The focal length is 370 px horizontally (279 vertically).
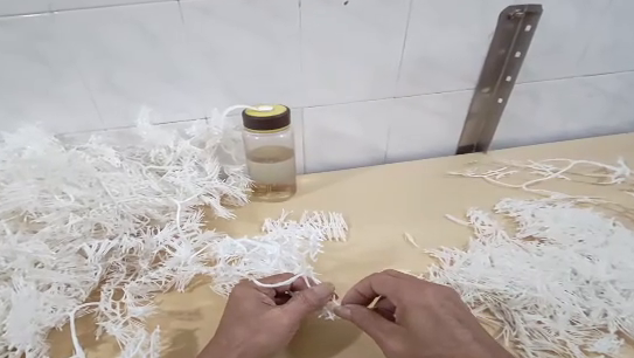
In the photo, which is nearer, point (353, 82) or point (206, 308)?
point (206, 308)

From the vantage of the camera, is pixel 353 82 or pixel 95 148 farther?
pixel 353 82

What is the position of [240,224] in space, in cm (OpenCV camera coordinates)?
(-11.0, 8.7, 51.4)

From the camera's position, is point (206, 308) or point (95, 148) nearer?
point (206, 308)

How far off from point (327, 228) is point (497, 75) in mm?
409

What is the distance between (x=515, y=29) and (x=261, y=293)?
57.7 centimetres

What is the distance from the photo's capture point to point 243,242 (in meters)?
0.37

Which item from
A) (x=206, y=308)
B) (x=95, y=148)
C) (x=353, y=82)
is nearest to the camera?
(x=206, y=308)

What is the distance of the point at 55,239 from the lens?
344 millimetres

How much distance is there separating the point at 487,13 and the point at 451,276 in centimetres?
46.0

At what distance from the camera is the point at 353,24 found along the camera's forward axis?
514 millimetres

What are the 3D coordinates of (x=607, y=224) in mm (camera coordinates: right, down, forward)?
(346, 74, 520)

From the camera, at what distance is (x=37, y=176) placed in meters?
0.34

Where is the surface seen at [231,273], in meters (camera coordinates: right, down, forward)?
(-0.087, 0.127, 0.361)

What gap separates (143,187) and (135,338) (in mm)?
226

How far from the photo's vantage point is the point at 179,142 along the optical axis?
49.3 centimetres

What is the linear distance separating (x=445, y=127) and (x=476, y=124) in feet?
0.17

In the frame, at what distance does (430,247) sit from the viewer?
48.6 cm

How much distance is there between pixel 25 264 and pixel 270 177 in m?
0.34

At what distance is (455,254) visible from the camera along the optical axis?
0.47 m

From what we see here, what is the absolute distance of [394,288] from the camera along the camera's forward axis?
307 millimetres

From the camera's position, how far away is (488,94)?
64.6cm

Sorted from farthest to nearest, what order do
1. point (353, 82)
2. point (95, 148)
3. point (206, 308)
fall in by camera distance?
point (353, 82)
point (95, 148)
point (206, 308)
